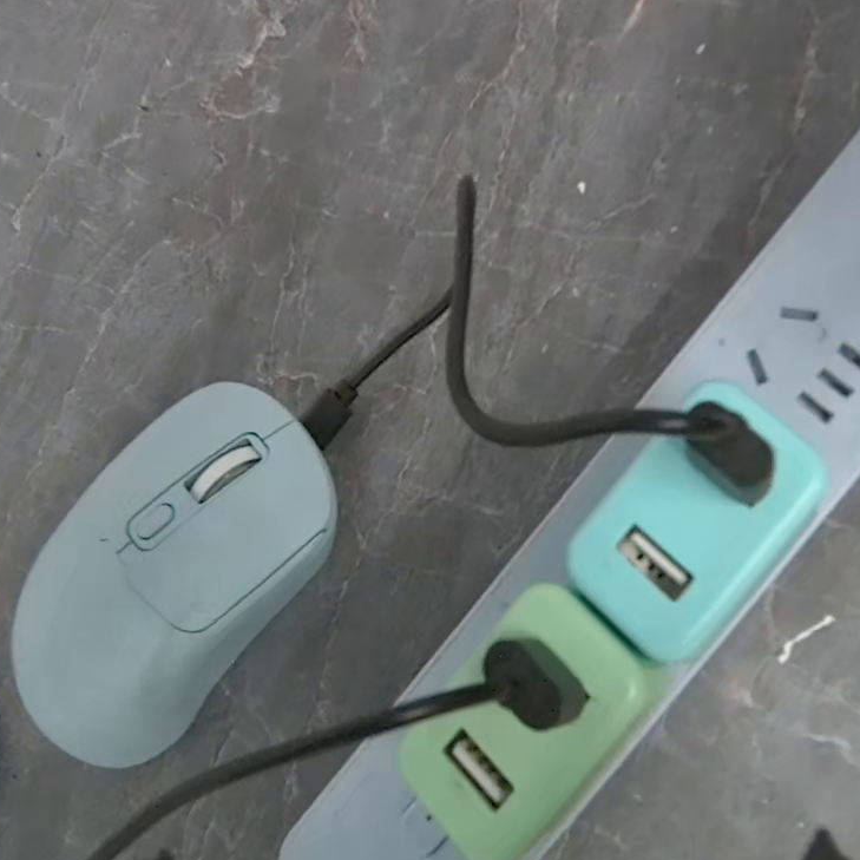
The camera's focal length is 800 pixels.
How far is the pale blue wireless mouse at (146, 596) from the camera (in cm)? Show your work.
True size ≈ 9.9 cm
Endpoints: (39, 727), (294, 417)
Apparent size = √((294 - 39)² + (727 - 417)²) = 401 px
Depth = focal length · true size / apparent size = 800 · 9.9 / 401 = 19.8 cm
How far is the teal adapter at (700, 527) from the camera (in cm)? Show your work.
True size ≈ 2.6 cm
Endpoints: (628, 469), (764, 580)
Apparent size = √((764 - 628)² + (580 - 469)²) = 176 px
Depth = focal length · true size / apparent size = 800 · 2.6 / 176 = 11.8 cm
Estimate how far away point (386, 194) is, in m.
0.24
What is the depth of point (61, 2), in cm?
28.8
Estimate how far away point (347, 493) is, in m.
0.22
